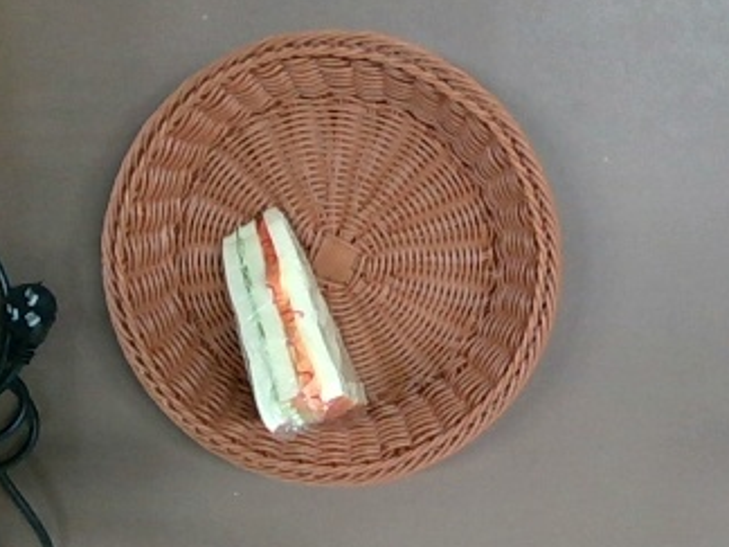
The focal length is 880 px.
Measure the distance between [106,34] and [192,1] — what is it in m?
0.061

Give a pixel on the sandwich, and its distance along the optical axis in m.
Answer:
(289, 323), 0.526 m

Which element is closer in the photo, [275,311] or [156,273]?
[275,311]

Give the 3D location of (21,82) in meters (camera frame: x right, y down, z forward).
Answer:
(-0.228, -0.127, 0.595)

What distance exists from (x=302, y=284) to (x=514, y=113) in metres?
0.188

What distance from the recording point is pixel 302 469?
0.580 metres

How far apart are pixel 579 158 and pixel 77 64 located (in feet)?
1.124

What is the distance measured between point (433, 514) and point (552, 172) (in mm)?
262

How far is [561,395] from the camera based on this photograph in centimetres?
62.3

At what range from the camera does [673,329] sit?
2.017ft

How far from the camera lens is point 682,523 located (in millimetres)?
636

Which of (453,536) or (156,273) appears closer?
(156,273)

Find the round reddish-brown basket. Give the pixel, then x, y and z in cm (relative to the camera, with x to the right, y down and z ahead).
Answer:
[435, 176], at (4.8, -6.4, 58.6)

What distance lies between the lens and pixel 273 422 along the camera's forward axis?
1.633 feet

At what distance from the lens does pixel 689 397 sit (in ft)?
2.040

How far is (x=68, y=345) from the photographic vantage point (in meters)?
0.622

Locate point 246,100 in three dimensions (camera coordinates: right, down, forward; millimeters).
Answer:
(-75, -110, 567)

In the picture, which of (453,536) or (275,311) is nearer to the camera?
(275,311)

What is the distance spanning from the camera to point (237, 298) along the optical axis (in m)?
0.555
